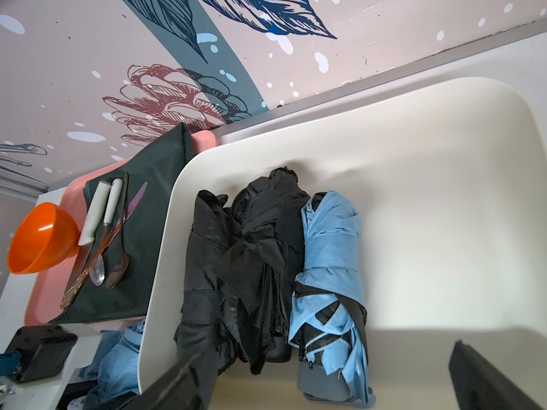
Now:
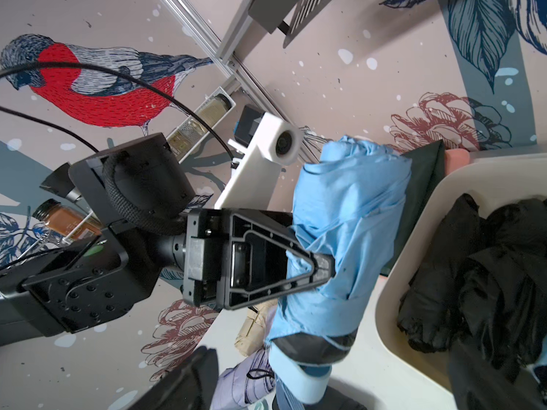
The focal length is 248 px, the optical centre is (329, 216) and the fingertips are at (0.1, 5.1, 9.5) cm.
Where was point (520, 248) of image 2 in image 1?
[256, 235]
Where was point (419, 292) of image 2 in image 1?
[186, 323]
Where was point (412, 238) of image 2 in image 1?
[164, 264]
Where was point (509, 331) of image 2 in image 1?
[259, 326]
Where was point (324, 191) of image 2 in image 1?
out of view
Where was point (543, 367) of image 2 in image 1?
[295, 337]
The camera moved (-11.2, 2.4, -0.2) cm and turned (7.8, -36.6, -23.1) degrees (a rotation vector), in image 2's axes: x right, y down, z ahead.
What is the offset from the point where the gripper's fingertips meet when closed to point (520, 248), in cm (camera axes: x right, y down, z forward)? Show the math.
Match in image 1: (256, 235)
Lens distortion: small
Corrected for the turn = (256, 235) rotated by (-7.8, 36.6, 23.1) degrees = (407, 272)
Disparity in x = 407 − 520 = -113 px
Pixels from centre = 407 − 329 = 78 px
Depth = (focal length × move right − pixels from centre × move ahead) / disparity = (248 × (-11.2) − 78 × (-0.2)) / (-113) = (-2777.6 − (-15.6)) / (-113) = -2762 / (-113) = 24.4 cm
Right of the camera ≈ 18.8 cm
Down from the camera ≈ 2.9 cm
From the fingertips = (right, down, depth) − fingertips = (18.8, 2.9, 24.4) − (0.1, 5.1, 9.5) = (18.7, -2.2, 14.9) cm
Would the fingertips close on that exact spot? no
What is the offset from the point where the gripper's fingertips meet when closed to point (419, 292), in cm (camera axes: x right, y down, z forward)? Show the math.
Match in image 1: (186, 323)
Lens distortion: small
Corrected for the turn = (186, 323) rotated by (-7.8, 36.6, 23.1) degrees = (320, 314)
Disparity in x = 320 − 419 = -99 px
Pixels from centre = 320 − 329 = -9 px
Depth = (focal length × move right − pixels from centre × move ahead) / disparity = (248 × (-11.2) − (-9) × (-0.2)) / (-99) = (-2777.6 − 1.8) / (-99) = -2779.4 / (-99) = 28.1 cm
Right of the camera ≈ 10.2 cm
Down from the camera ≈ 8.1 cm
From the fingertips = (right, down, depth) − fingertips = (10.2, 8.1, 28.1) − (0.1, 5.1, 9.5) = (10.1, 3.0, 18.6) cm
Would the fingertips close on that exact spot? no
